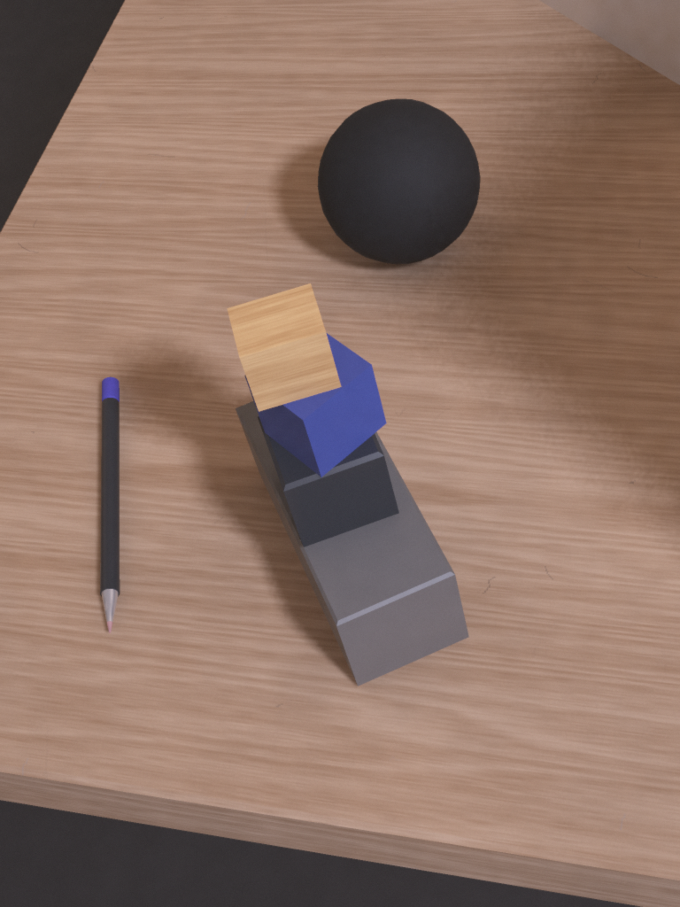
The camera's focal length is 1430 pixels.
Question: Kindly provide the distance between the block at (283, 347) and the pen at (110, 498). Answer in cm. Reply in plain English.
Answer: Roughly 15.9 cm in a straight line.

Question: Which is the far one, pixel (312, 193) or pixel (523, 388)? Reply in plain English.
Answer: Pixel (312, 193), I'd say.

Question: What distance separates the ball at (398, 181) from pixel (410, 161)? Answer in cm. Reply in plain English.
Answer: Close to 0.9 cm.

